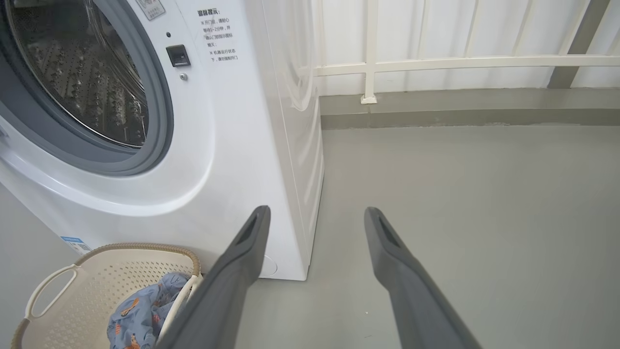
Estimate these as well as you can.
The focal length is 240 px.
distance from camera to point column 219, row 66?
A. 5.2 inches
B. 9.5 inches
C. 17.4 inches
B

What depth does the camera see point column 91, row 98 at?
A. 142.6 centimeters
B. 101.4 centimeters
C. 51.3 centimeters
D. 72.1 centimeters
C

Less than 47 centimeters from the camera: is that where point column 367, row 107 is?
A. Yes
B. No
B

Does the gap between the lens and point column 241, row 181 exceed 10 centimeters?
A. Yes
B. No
A

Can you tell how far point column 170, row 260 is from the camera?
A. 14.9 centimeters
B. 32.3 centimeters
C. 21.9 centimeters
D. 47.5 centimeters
D

